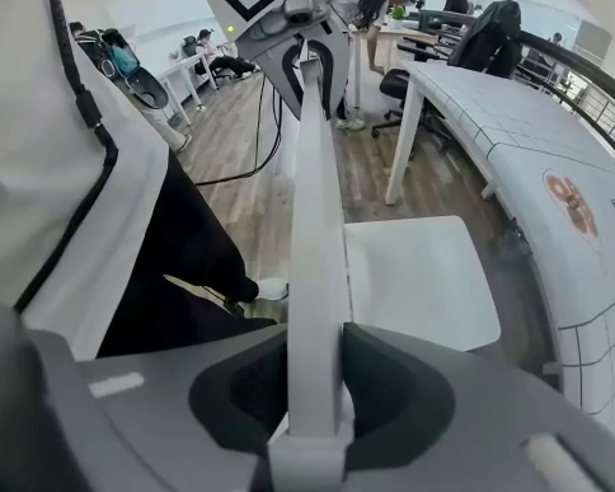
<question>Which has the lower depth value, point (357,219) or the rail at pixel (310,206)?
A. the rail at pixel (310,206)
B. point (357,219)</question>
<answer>A</answer>
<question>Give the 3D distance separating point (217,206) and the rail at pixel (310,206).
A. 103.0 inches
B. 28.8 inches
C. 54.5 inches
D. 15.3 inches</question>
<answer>C</answer>
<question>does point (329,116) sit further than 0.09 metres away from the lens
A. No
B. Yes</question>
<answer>B</answer>
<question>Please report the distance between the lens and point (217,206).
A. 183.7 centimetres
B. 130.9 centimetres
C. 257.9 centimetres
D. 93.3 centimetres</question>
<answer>B</answer>
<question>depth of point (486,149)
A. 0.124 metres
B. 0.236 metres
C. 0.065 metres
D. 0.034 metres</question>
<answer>B</answer>
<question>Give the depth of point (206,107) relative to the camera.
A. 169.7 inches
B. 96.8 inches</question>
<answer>B</answer>
